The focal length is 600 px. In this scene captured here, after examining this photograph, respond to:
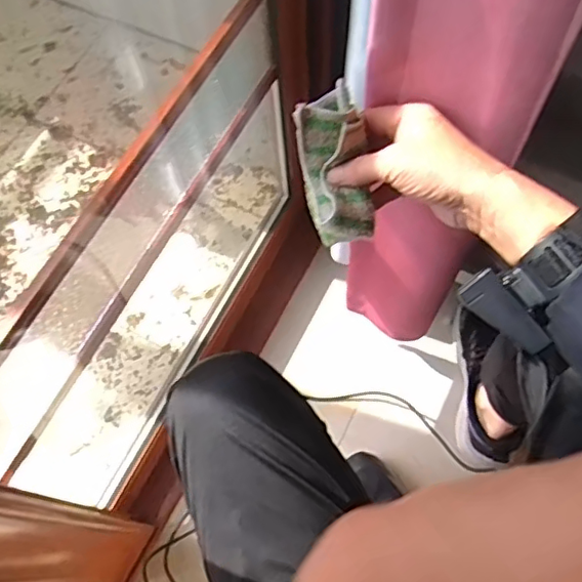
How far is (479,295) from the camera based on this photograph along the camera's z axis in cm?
43.2

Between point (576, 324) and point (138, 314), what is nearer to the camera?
point (576, 324)

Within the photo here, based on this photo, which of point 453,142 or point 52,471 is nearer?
point 453,142

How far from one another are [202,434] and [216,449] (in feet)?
0.056

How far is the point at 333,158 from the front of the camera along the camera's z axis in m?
0.466

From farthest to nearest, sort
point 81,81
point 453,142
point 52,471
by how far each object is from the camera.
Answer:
point 81,81
point 52,471
point 453,142

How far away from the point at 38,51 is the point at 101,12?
0.543 ft

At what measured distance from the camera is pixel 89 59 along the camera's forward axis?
130.1 centimetres

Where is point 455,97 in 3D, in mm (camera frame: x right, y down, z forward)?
(120, -141, 440)

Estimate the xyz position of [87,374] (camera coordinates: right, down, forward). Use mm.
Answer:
(-340, 140, 1005)

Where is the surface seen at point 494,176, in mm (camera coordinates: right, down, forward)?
(139, -78, 410)

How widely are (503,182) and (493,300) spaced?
8.3cm

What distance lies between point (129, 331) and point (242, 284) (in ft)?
0.831

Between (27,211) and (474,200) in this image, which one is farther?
(27,211)

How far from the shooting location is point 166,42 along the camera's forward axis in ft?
4.294

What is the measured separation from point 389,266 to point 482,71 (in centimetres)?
31.8

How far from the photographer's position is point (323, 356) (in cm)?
99.6

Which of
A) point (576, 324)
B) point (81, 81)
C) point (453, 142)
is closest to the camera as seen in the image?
point (576, 324)

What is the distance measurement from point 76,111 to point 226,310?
637mm

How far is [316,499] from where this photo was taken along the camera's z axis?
48.7 centimetres

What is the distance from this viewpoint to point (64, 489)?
0.916 m

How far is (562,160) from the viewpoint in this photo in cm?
70.1

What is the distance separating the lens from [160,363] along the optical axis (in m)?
1.024
